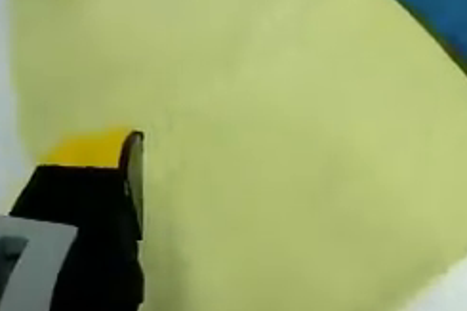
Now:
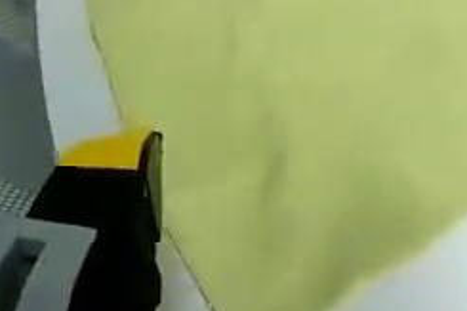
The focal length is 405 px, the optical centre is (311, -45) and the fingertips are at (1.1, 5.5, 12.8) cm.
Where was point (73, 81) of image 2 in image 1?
[9, 181]
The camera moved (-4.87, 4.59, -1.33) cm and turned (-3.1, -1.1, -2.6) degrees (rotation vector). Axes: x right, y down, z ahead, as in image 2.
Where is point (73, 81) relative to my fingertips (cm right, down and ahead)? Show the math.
In image 1: (9, 181)
Lens distortion: too large to triangulate
Estimated depth ≈ 17.1 cm
Right of the camera ≈ -12.0 cm
Down from the camera ≈ 6.3 cm
Offset = (right, down, depth) - fingertips = (-12.0, 6.3, 17.1) - (1.1, 5.5, 12.8) = (-13.1, 0.8, 4.3) cm
Between the fingers? no
